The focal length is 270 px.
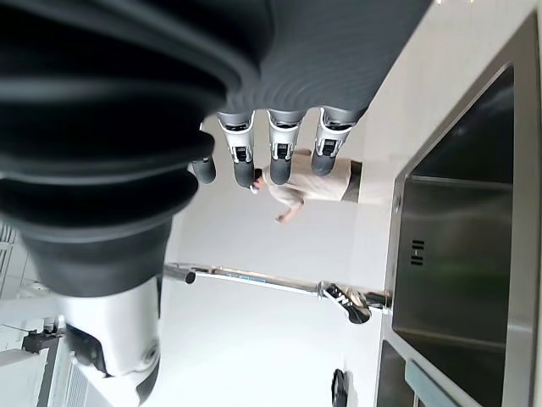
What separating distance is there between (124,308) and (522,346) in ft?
0.650

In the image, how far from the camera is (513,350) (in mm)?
148

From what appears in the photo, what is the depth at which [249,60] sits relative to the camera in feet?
0.197

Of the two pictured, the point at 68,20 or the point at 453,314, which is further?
the point at 453,314

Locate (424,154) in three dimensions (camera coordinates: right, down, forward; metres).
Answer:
(0.223, -0.085, 0.356)

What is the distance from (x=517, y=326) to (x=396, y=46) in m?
0.173

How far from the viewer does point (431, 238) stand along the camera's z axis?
1.388 ft

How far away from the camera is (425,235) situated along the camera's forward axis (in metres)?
0.426

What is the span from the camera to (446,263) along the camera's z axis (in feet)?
1.355

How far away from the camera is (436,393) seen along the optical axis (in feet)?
0.877

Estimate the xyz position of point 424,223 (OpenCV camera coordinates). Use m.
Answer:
(0.267, 0.008, 0.428)

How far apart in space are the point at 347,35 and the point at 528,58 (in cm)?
20.1

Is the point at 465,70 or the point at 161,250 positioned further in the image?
the point at 465,70

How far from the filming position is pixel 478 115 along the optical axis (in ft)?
0.842

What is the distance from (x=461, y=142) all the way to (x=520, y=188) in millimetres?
177

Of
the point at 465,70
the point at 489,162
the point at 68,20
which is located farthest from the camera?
the point at 489,162

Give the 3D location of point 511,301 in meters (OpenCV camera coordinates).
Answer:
(0.150, 0.049, 0.156)

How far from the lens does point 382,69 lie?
0.076 meters

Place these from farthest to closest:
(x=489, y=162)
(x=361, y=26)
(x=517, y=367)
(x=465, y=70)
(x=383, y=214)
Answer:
(x=383, y=214) → (x=489, y=162) → (x=465, y=70) → (x=517, y=367) → (x=361, y=26)

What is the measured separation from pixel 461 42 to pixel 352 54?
0.330m

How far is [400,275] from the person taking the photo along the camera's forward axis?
430 millimetres

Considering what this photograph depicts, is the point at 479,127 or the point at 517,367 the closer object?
the point at 517,367

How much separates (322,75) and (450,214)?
1.469 ft
